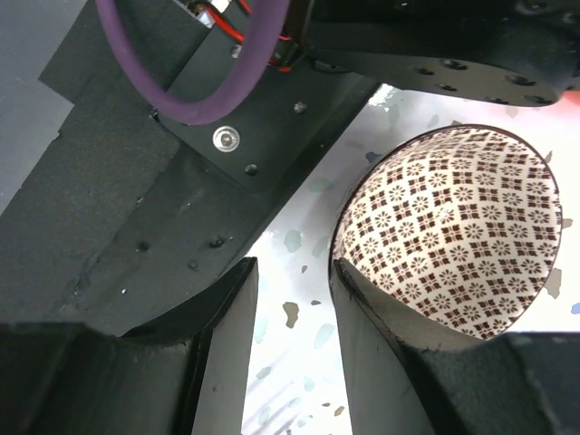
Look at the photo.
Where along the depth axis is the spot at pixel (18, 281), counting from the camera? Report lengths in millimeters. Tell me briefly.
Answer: 188 mm.
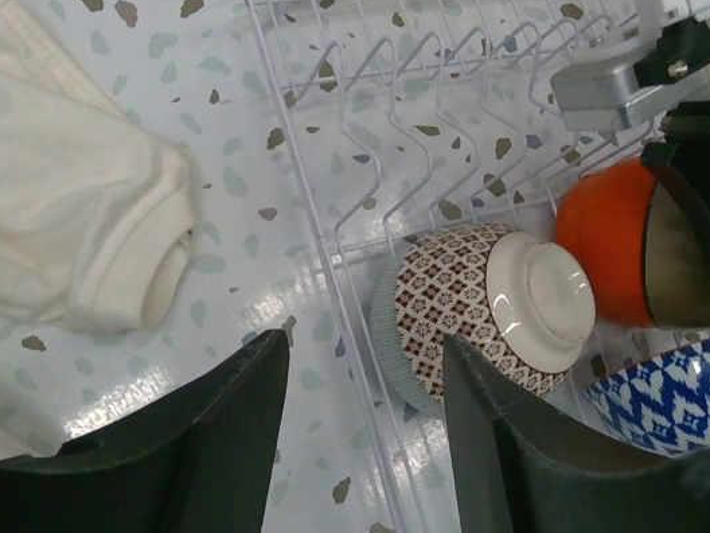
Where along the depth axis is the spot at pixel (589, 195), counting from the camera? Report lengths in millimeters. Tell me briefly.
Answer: 315 mm.
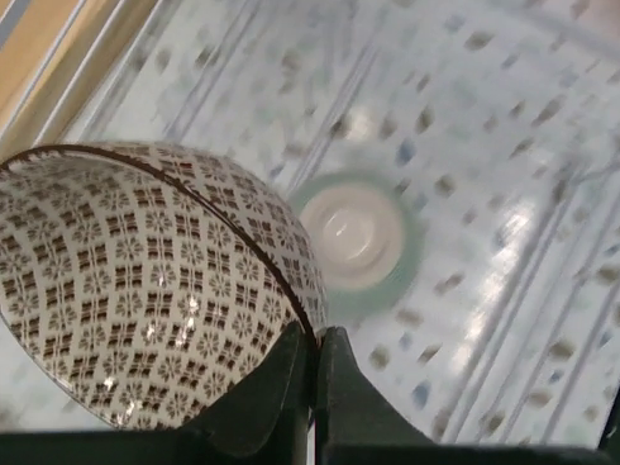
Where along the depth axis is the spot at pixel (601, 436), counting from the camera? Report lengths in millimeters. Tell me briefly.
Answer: 354 mm.
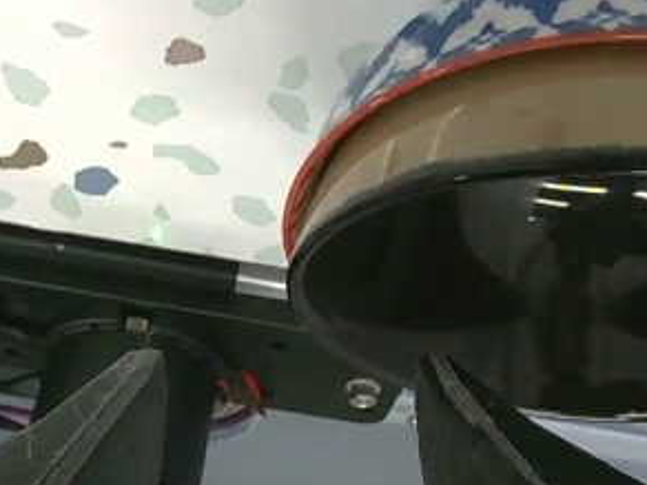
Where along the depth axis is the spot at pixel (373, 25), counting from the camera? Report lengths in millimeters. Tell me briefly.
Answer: 205 mm.
